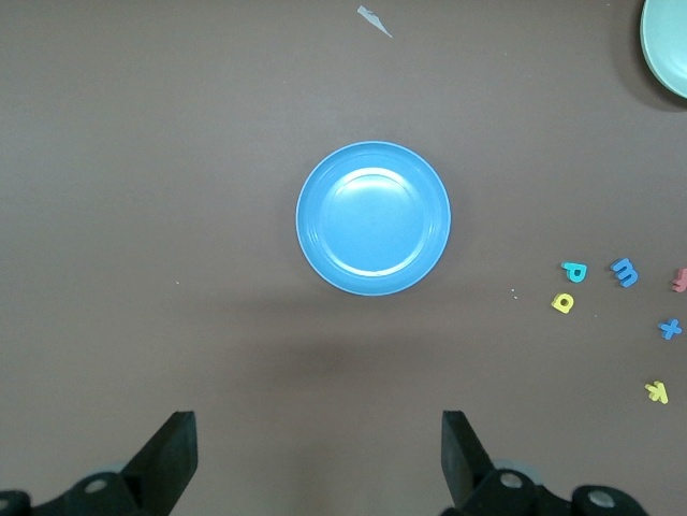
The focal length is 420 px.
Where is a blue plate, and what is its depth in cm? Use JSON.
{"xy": [373, 219], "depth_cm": 55.1}
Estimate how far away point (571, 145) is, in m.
0.54
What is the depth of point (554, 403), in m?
0.60
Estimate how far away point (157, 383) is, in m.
0.59
